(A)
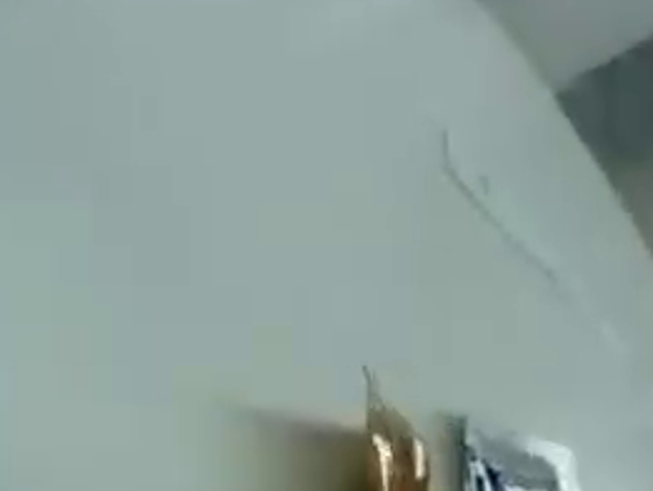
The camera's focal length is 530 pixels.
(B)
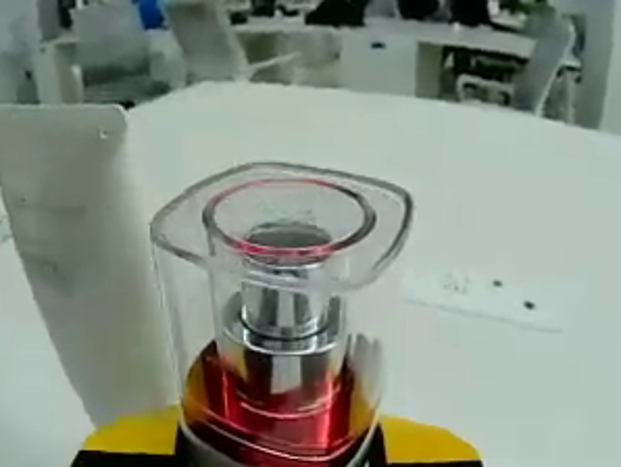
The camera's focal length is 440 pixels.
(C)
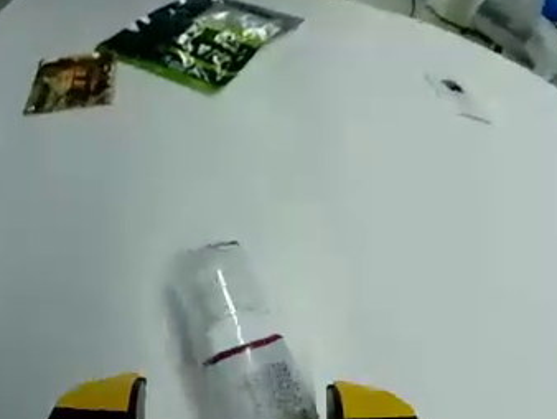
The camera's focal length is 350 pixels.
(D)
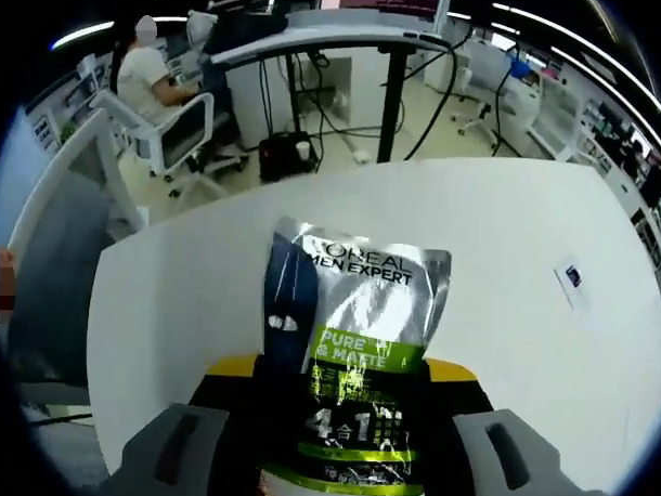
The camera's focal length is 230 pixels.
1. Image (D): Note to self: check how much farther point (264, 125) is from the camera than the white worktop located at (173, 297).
approximately 118.1 cm
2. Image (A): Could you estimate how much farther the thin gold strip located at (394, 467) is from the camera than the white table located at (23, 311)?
approximately 3.0 cm
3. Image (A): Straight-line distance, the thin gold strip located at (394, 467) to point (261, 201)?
approximately 9.0 cm
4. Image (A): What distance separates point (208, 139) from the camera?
approximately 16.2 cm
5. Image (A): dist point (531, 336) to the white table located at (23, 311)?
approximately 26.1 cm
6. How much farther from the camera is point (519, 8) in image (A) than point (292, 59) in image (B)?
35.6 cm
